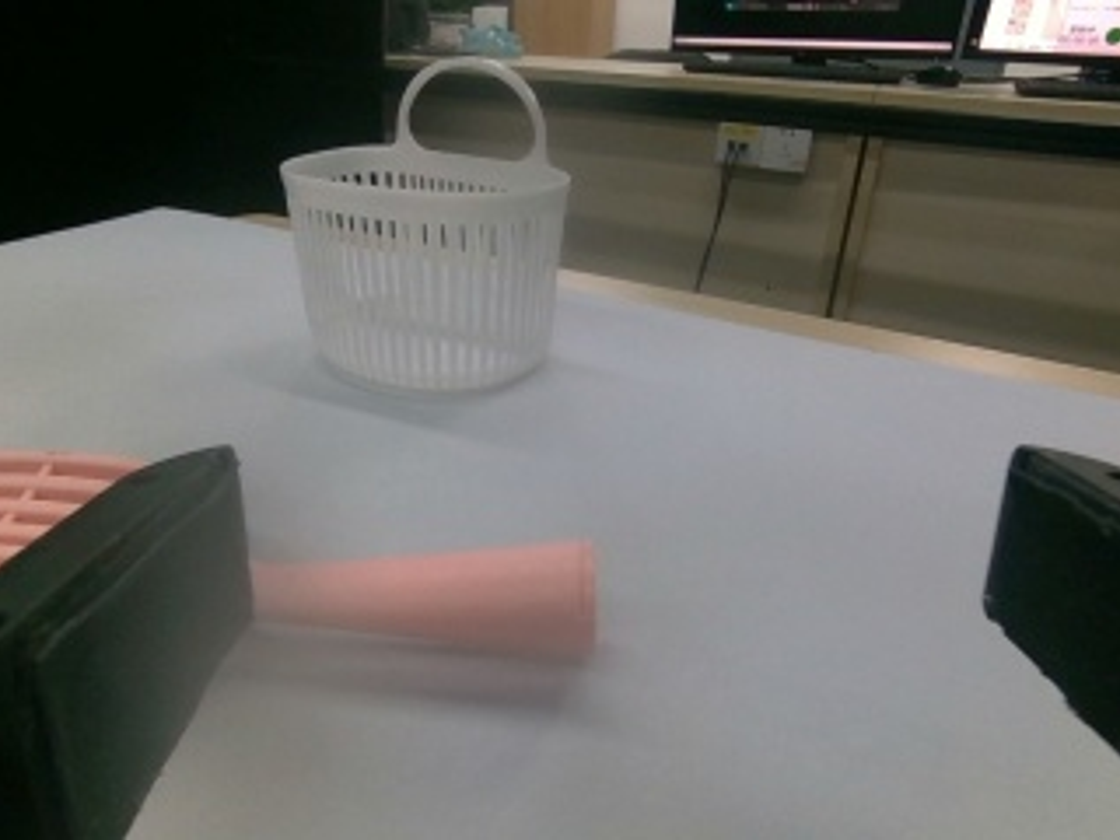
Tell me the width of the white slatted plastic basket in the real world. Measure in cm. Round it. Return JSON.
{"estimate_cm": 12}
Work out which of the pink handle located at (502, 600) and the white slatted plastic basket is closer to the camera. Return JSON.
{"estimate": "pink handle"}
